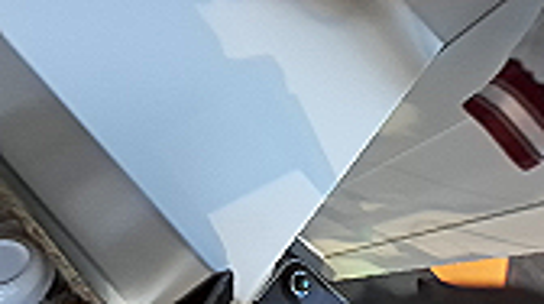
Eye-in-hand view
Depth comparison of the spot at pixel x=338, y=218 and the spot at pixel x=419, y=237: the farther is the spot at pixel x=338, y=218.
Between the spot at pixel x=474, y=234 and the spot at pixel x=283, y=286, the greater distance from the camera belongs to the spot at pixel x=283, y=286.
Straight-line distance, the spot at pixel x=412, y=166 to the spot at pixel x=283, y=286: 416 mm.
The real-world distance between the spot at pixel x=474, y=234 and the spot at pixel x=419, y=237 is approximately 104 mm.
In this image, the depth of the spot at pixel x=348, y=257 is roughly 807 mm.
In this image, the depth of the spot at pixel x=412, y=166 is roughly 508 mm.
The vector from the spot at pixel x=348, y=257 to the spot at pixel x=386, y=160 has a length of 389 mm.
